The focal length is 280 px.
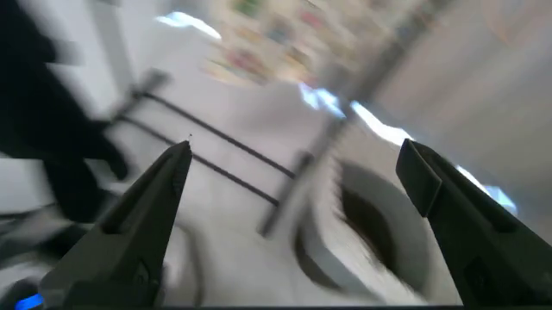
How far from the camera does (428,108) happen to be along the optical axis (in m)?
1.21

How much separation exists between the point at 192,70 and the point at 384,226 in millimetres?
1028

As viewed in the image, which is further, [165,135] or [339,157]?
[165,135]

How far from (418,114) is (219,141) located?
89.3 centimetres

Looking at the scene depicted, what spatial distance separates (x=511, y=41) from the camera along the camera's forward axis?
35.26 inches

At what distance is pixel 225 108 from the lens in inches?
47.70

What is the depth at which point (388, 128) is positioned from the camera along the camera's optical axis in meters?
1.39

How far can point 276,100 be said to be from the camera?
1.30 metres

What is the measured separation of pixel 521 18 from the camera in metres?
0.84

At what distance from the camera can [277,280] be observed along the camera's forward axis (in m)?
0.95

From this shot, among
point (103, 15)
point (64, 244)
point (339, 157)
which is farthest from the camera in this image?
point (103, 15)

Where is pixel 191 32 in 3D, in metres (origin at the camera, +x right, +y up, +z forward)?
(-0.402, 0.597, 1.360)

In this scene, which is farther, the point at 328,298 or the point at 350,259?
the point at 328,298

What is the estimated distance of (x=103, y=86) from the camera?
3.639ft

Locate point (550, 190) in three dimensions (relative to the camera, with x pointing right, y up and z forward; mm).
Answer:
(1223, -163, 1218)

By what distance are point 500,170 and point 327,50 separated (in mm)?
1203

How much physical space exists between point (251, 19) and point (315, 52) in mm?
167

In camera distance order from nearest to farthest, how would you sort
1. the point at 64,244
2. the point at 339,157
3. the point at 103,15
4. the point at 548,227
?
the point at 64,244
the point at 339,157
the point at 548,227
the point at 103,15

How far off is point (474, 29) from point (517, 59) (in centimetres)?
17.8

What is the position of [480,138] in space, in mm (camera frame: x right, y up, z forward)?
(893, 69, 1193)

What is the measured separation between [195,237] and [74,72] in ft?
2.69

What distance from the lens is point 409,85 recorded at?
117.3 cm
